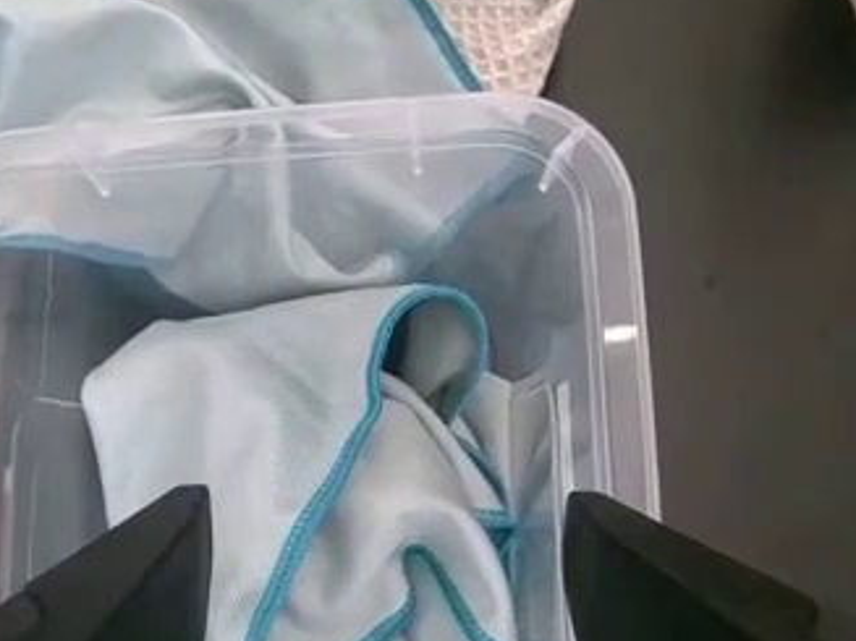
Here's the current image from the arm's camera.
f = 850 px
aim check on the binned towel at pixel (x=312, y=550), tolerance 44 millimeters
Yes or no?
no
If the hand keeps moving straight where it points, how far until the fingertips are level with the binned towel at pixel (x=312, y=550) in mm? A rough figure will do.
119 millimeters
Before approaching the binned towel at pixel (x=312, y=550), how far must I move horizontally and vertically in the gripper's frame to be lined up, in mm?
left by 11 millimeters and down by 80 millimeters
